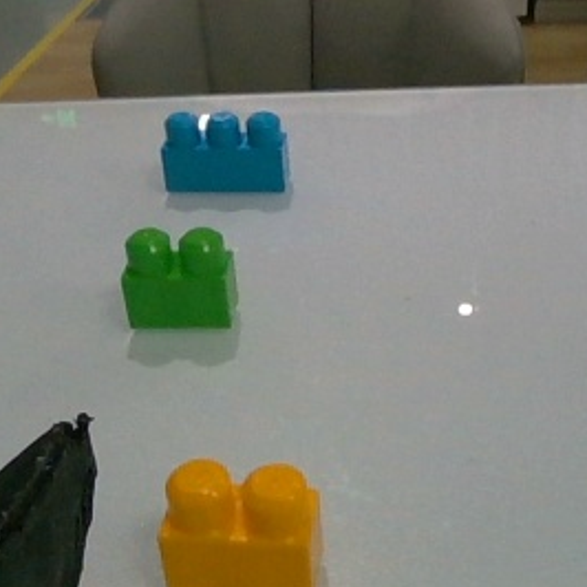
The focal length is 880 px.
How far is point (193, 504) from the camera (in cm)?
35.3
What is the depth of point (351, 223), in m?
0.661
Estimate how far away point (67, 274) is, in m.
0.609
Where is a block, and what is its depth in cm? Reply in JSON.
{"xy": [237, 541], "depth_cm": 35.7}
